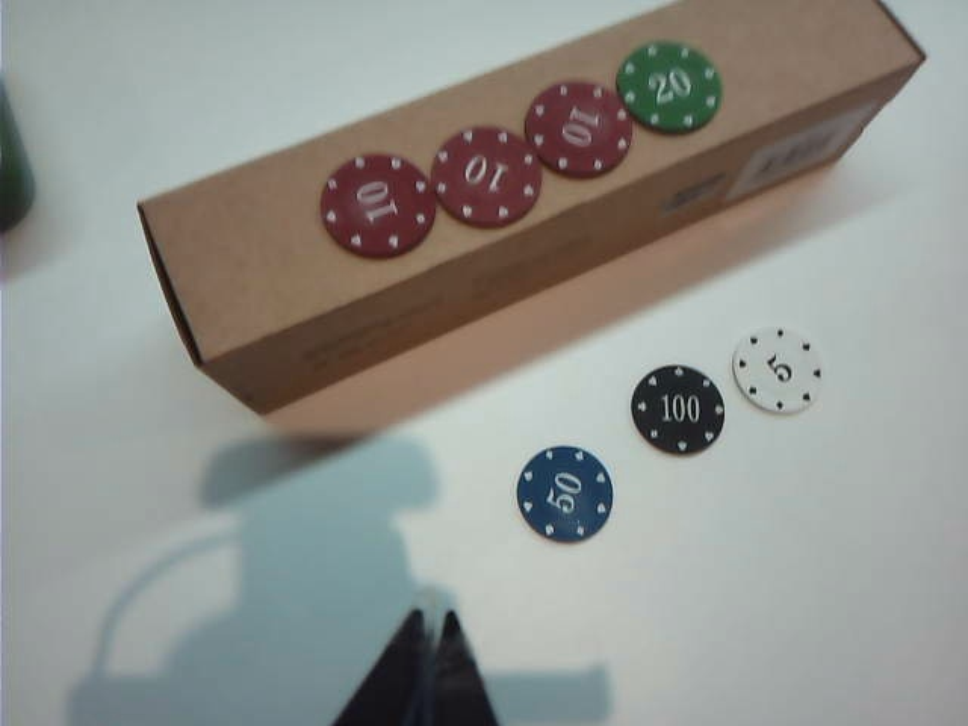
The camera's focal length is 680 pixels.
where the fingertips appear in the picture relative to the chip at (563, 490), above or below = Below
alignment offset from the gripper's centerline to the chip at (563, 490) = Right 3.5 cm; down 10.0 cm
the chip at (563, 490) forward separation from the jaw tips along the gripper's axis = 15.3 cm
